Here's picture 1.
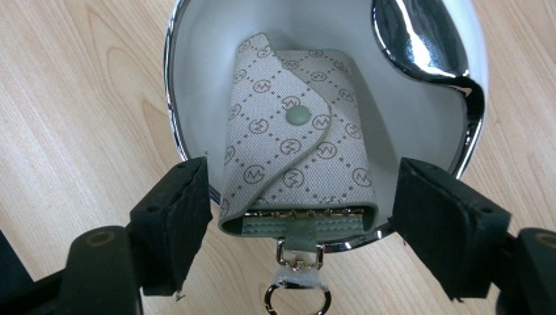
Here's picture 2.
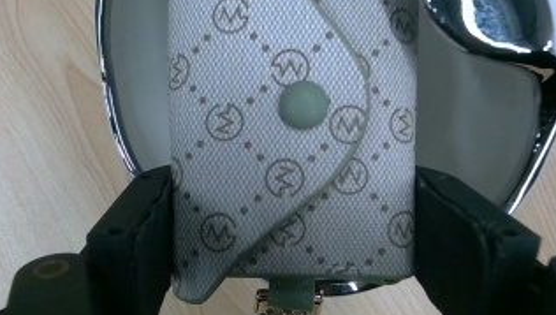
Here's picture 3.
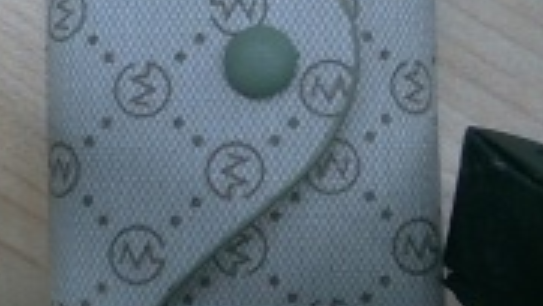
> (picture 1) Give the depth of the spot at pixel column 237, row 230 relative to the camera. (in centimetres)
9.7
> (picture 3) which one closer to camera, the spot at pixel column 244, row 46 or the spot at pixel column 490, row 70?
spot at pixel column 244, row 46
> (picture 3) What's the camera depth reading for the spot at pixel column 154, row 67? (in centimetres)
9.5
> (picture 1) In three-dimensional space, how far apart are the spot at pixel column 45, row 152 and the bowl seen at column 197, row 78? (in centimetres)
14.0
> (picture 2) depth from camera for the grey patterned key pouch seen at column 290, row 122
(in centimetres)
8.3
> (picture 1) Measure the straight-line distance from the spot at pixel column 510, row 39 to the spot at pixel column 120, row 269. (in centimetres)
28.0
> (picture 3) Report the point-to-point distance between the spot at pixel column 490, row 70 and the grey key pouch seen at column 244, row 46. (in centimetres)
5.4
